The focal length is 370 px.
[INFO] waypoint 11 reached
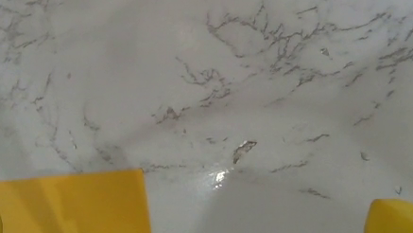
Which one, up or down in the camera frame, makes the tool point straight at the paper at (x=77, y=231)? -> down
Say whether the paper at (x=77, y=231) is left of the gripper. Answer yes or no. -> Yes.
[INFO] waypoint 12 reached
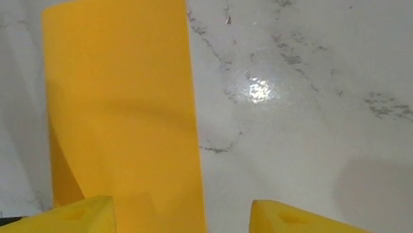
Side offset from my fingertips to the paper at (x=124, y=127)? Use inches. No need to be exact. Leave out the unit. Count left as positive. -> 1
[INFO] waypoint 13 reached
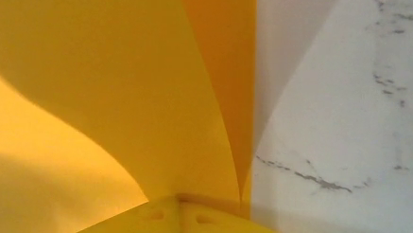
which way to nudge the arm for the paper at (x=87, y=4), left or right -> left
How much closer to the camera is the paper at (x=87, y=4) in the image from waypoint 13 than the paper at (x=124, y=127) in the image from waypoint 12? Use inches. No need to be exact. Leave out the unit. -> 4
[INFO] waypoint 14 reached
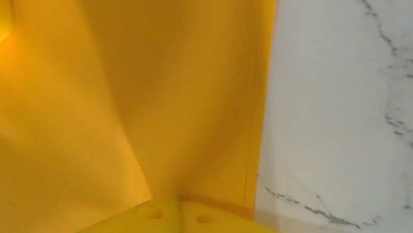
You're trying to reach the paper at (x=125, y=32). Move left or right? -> left
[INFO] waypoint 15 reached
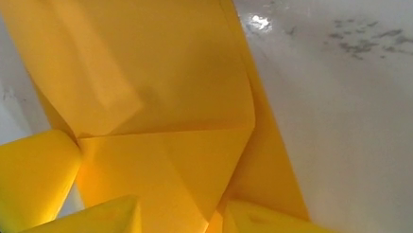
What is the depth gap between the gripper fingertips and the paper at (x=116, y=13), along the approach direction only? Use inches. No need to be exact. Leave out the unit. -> 1
